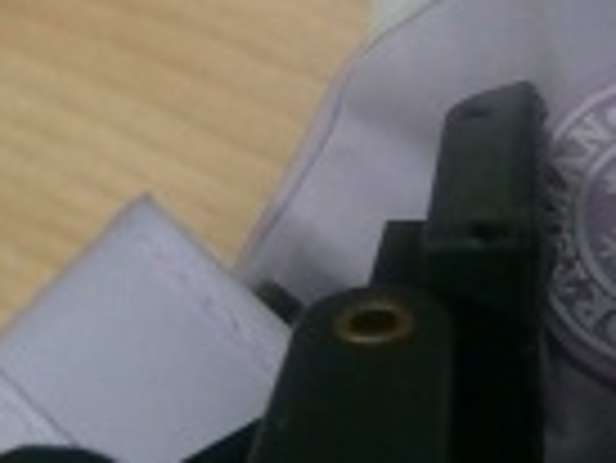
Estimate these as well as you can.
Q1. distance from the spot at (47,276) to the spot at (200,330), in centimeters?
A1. Close to 10.9 cm.

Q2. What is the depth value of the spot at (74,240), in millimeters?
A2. Approximately 203 mm.

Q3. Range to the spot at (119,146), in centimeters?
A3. The spot at (119,146) sits about 20.8 cm away.

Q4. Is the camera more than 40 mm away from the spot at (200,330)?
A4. Yes

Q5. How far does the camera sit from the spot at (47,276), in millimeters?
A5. 202 mm or so.

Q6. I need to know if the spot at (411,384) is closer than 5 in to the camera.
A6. Yes

